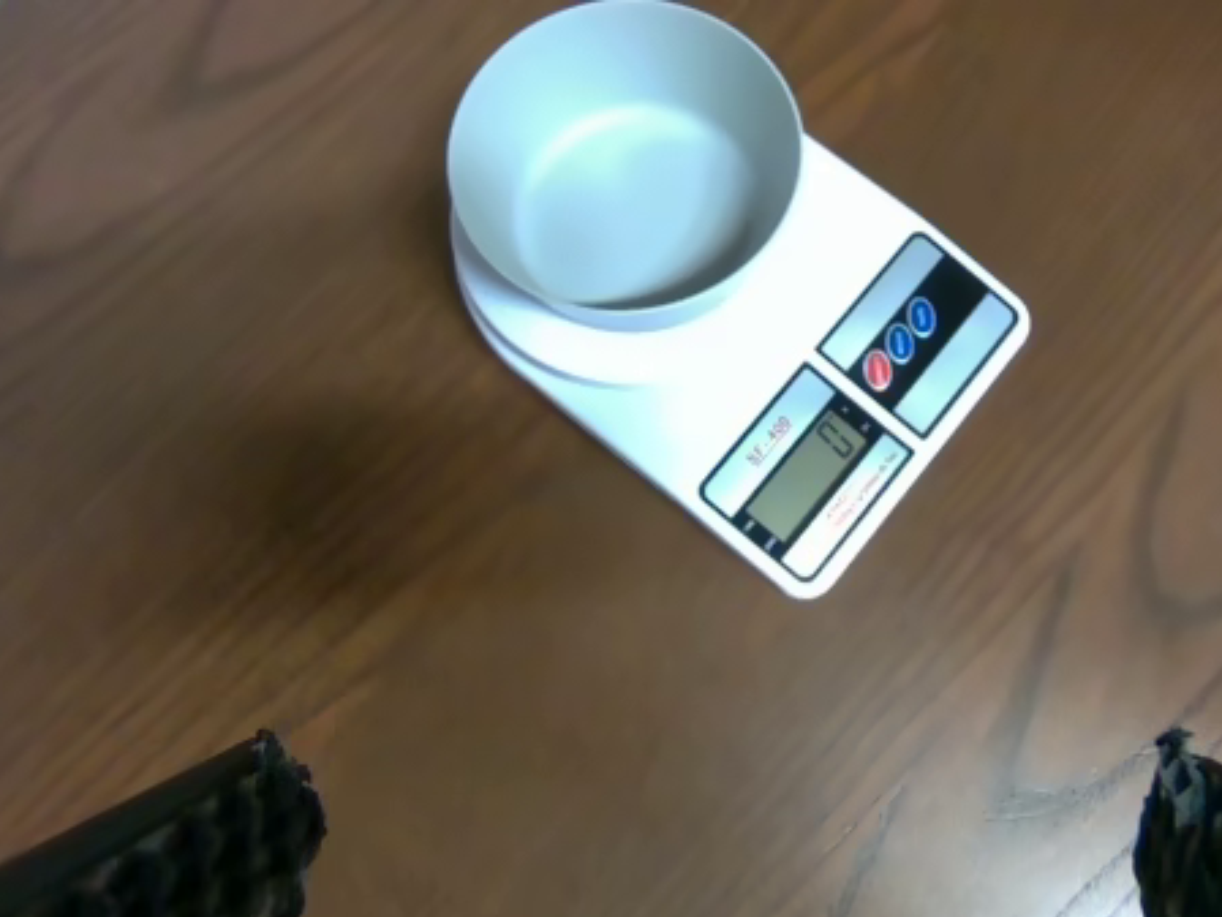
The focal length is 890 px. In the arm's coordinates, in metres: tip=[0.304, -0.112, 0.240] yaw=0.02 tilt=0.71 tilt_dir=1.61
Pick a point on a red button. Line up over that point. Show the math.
Red button: pixel (880, 371)
Where the gripper would land: (736, 743)
Error right in the image ≈ 0.055 m
Error up in the image ≈ 0.143 m
Image right, in the arm's axes = (cos(yaw), sin(yaw)) = (cos(0.02), sin(0.02)) = (1.000, 0.020)
Image up, in the arm's axes = (-sin(yaw), cos(yaw)) = (-0.020, 1.000)
Move = error right * image right + error up * image up = 0.055 * (1.000, 0.020) + 0.143 * (-0.020, 1.000) = (0.052, 0.144) m
Target = tip + move = (0.304, -0.112) + (0.052, 0.144) = (0.356, 0.032) m
Distance to move = sqrt(0.052^2 + 0.144^2) = 0.153 m
Lined up before the move (within 0.02 m)? 0.153 >= 0.02, so no
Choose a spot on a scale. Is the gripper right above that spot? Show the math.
Scale: pixel (785, 406)
Where the gripper would land: (736, 743)
Error right in the image ≈ 0.018 m
Error up in the image ≈ 0.127 m
Image right, in the arm's axes = (cos(yaw), sin(yaw)) = (cos(0.02), sin(0.02)) = (1.000, 0.020)
Image up, in the arm's axes = (-sin(yaw), cos(yaw)) = (-0.020, 1.000)
Move = error right * image right + error up * image up = 0.018 * (1.000, 0.020) + 0.127 * (-0.020, 1.000) = (0.015, 0.127) m
Target = tip + move = (0.304, -0.112) + (0.015, 0.127) = (0.319, 0.015) m
Distance to move = sqrt(0.015^2 + 0.127^2) = 0.128 m
Lined up (within 0.02 m)? 0.128 >= 0.02, so no
